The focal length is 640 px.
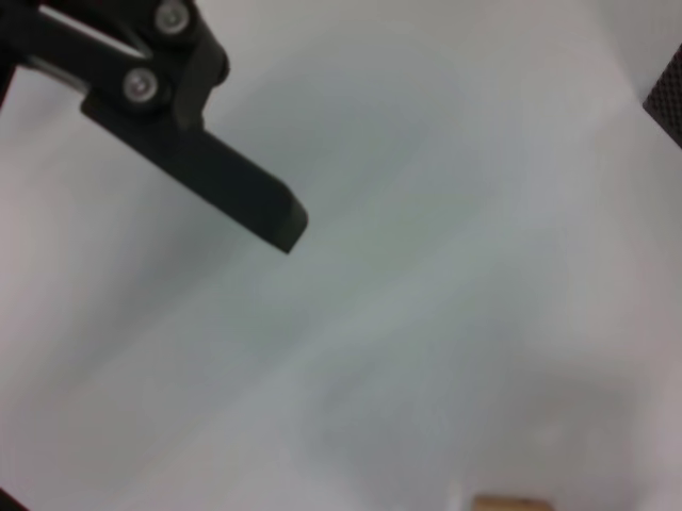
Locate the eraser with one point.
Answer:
(512, 503)

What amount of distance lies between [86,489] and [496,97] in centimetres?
18.2

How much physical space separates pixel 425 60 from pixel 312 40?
3.9cm

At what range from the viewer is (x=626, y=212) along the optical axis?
0.188m

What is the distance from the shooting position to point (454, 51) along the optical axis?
20.5 cm

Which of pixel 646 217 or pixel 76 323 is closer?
pixel 646 217

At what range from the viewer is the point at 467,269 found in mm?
196

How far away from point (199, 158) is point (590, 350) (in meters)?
0.138

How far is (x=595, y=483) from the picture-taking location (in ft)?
0.596

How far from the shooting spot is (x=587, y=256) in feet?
0.621

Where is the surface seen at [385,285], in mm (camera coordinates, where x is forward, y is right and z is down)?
(201, 12, 9)

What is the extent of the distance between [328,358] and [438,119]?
0.271 ft

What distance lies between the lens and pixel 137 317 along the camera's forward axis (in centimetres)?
21.7

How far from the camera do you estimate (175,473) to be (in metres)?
0.208

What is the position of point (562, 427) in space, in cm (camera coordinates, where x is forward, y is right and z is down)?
(18.5, 6.1, 4.9)

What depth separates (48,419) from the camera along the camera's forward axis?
0.720ft

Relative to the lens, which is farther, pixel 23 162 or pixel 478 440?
pixel 23 162
